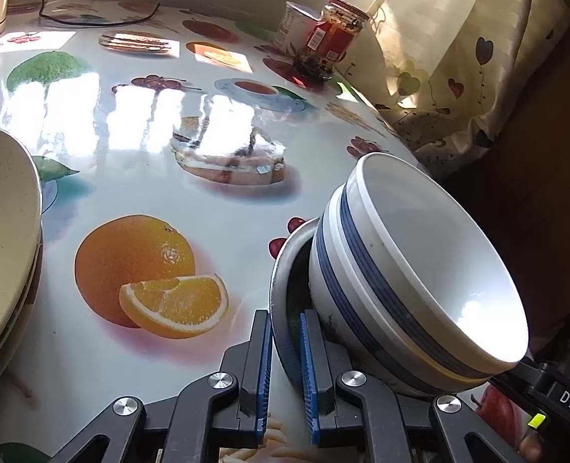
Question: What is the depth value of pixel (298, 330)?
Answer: Approximately 0.114 meters

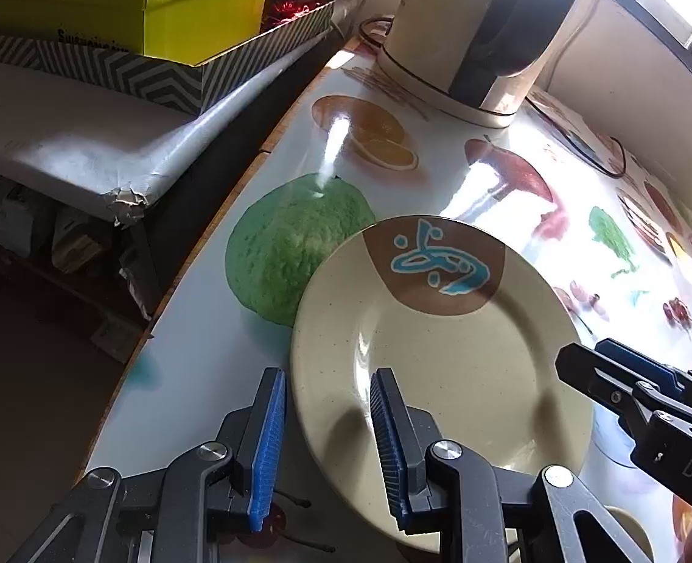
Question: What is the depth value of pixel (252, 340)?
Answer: Approximately 0.141 meters

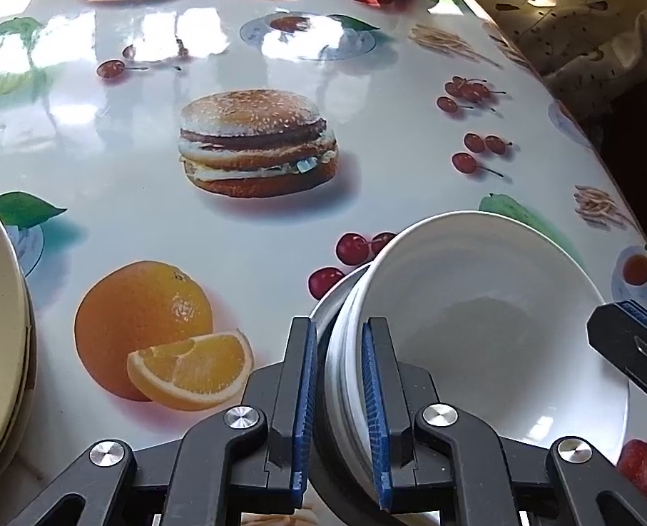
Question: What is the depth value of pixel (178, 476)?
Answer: Approximately 0.065 meters

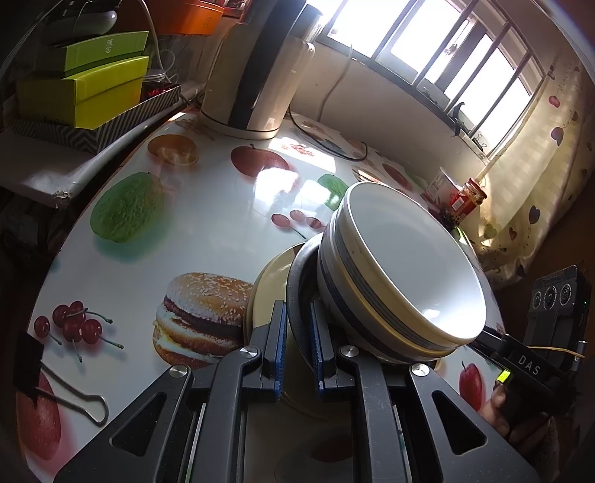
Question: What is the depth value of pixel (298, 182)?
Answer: Approximately 0.295 meters

